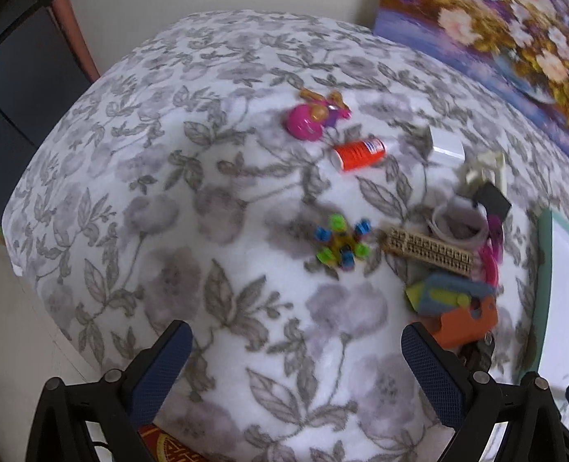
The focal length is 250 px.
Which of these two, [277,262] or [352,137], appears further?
[352,137]

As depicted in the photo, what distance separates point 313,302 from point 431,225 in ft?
0.413

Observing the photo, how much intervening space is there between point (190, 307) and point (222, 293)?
3.1cm

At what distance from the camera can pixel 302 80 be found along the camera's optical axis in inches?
11.54

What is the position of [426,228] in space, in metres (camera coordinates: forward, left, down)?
(0.210, -0.132, -0.004)

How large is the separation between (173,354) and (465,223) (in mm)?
250

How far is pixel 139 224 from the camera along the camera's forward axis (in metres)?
0.223

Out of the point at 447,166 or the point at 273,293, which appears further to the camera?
the point at 447,166

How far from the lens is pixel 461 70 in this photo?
31.7 cm

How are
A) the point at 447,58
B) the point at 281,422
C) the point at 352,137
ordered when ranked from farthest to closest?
the point at 447,58 → the point at 352,137 → the point at 281,422

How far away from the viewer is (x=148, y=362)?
0.231 ft

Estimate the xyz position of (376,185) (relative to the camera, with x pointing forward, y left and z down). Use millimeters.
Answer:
(228, -88, -44)

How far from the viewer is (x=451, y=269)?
169 mm

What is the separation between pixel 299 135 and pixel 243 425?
0.264m

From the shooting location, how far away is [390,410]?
15.2 cm

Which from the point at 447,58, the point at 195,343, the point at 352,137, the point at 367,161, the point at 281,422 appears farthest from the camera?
the point at 447,58

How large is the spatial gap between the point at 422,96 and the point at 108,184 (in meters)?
0.426

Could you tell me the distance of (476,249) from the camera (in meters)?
0.173

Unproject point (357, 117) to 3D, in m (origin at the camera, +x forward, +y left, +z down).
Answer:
(0.263, -0.083, -0.133)

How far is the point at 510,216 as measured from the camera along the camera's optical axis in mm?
211

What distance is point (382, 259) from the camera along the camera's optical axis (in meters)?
0.201

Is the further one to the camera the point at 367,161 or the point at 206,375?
the point at 367,161

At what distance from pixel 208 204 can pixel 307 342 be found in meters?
0.148
